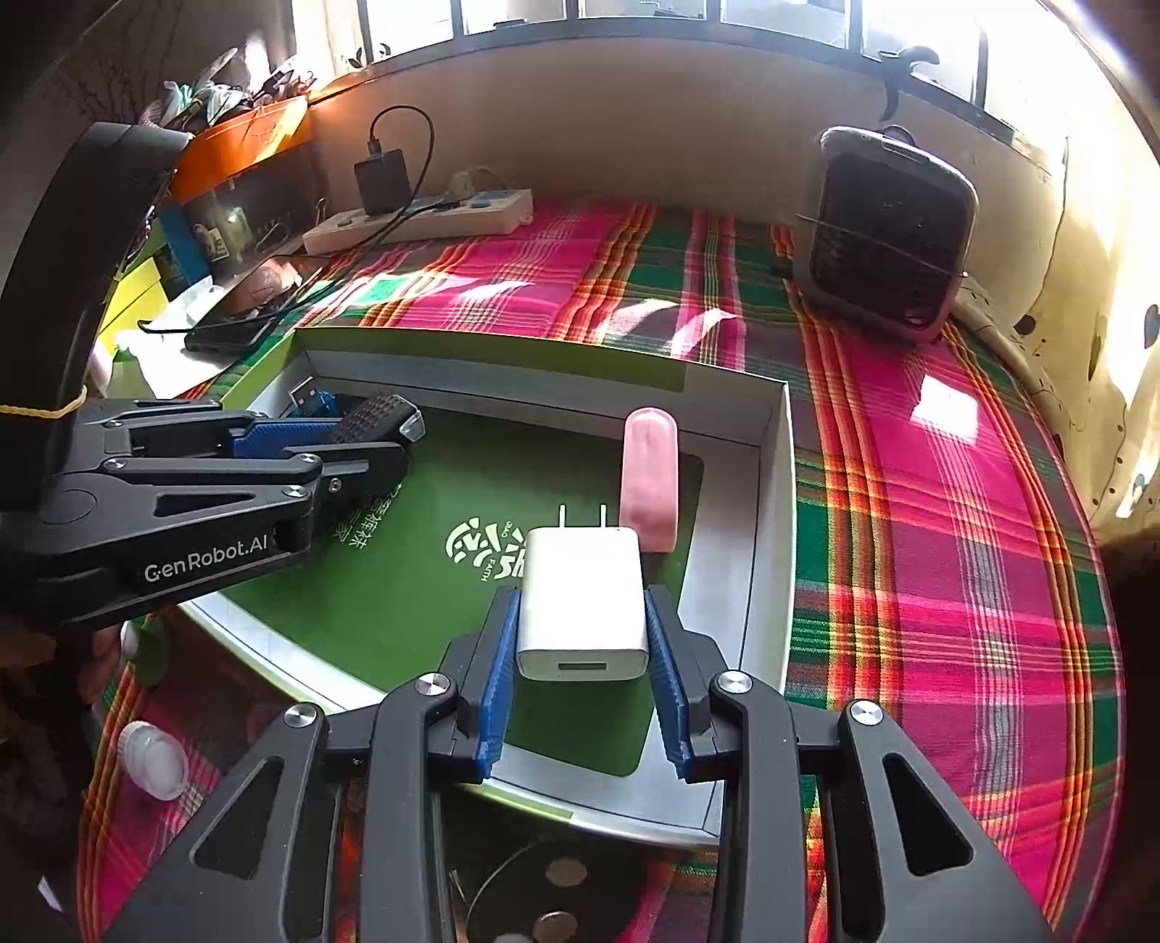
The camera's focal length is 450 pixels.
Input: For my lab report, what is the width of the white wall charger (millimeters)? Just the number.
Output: 31
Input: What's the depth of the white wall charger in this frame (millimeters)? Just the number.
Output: 109
